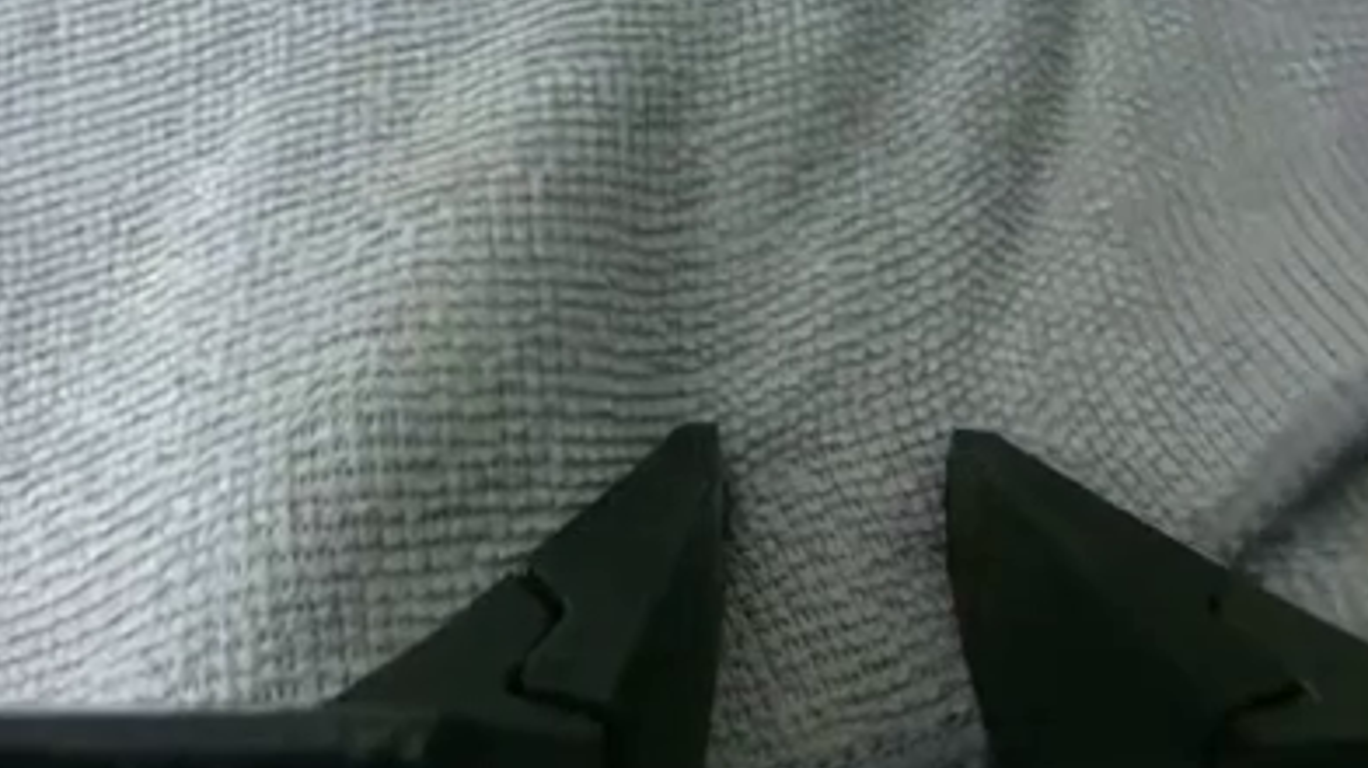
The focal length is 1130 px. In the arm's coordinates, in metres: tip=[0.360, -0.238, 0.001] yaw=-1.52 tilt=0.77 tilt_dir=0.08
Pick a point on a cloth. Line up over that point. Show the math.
Cloth: at (479, 61)
Spot straight below the gripper: (836, 481)
Error right in the picture ≈ -0.038 m
Error up in the picture ≈ 0.045 m
Picture right, in the arm's axes = (cos(yaw), sin(yaw)) = (cos(-1.52), sin(-1.52)) = (0.051, -0.999)
Picture up, in the arm's axes = (-sin(yaw), cos(yaw)) = (0.999, 0.051)
Move = error right × picture right + error up × picture up = -0.038 × (0.051, -0.999) + 0.045 × (0.999, 0.051) = (0.043, 0.040) m
Goal = tip + move = (0.360, -0.238) + (0.043, 0.040) = (0.403, -0.198) m
Distance to move = √(0.043² + 0.040²) = 0.059 m
Lined up before moving (within 0.02 m)? 0.059 ≥ 0.02, so no
